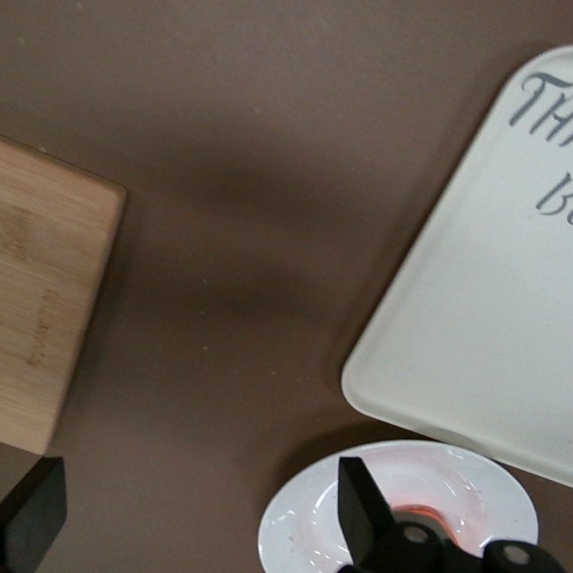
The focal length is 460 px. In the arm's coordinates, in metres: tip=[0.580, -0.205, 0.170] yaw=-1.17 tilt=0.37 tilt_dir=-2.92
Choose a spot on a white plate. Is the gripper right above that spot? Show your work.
White plate: pixel (481, 501)
Going straight down, the gripper lands at: (233, 270)
Error right in the image: about 0.204 m
Error up in the image: about -0.201 m
Image right, in the arm's axes = (cos(yaw), sin(yaw)) = (cos(-1.17), sin(-1.17)) = (0.390, -0.921)
Image up, in the arm's axes = (-sin(yaw), cos(yaw)) = (0.921, 0.390)
Move = error right * image right + error up * image up = 0.204 * (0.390, -0.921) + (-0.201) * (0.921, 0.390) = (-0.106, -0.266) m
Target = tip + move = (0.580, -0.205) + (-0.106, -0.266) = (0.474, -0.471) m
Distance to move = sqrt((-0.106)^2 + (-0.266)^2) = 0.286 m
Lined up (within 0.02 m)? 0.286 >= 0.02, so no
